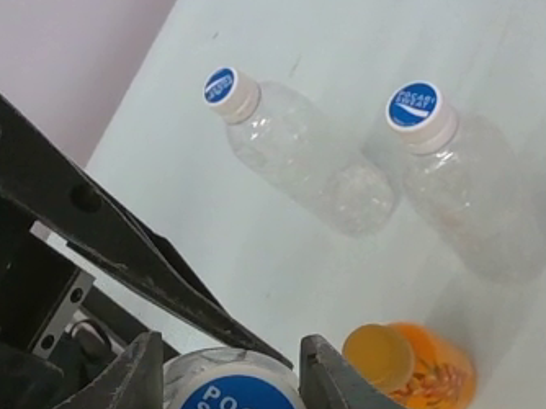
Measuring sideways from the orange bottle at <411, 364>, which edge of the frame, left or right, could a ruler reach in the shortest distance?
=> Right
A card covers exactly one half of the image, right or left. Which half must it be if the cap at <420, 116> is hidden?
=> Right
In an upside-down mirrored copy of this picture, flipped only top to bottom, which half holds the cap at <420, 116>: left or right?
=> Right
